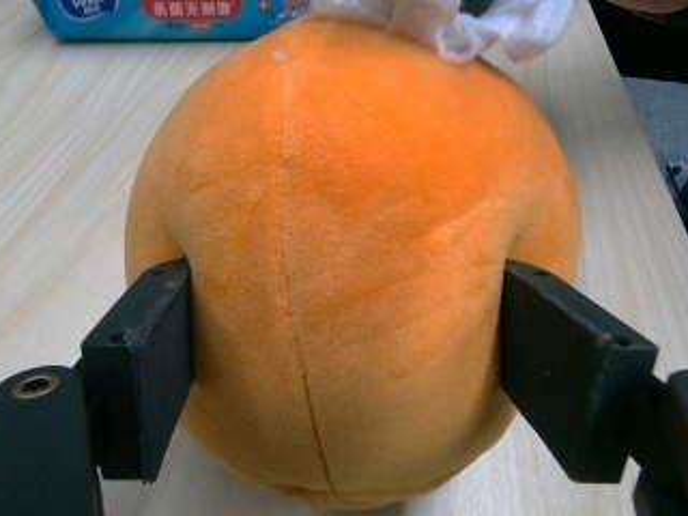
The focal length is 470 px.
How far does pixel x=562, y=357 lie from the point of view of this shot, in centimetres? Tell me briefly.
Roughly 7.5 cm from the viewpoint.
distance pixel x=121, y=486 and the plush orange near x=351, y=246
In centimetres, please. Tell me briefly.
~11.1 cm
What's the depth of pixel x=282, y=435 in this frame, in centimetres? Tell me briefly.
Roughly 7.9 cm from the viewpoint.
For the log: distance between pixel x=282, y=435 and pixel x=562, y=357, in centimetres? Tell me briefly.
Roughly 4.7 cm in a straight line.
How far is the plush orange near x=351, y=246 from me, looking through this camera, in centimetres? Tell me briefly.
7.5 cm, roughly.
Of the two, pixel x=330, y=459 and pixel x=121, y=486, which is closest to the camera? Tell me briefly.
That's pixel x=330, y=459.
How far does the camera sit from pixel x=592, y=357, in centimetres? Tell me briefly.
Looks like 6.8 cm.
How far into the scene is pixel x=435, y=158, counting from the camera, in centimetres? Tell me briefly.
About 8.0 cm.
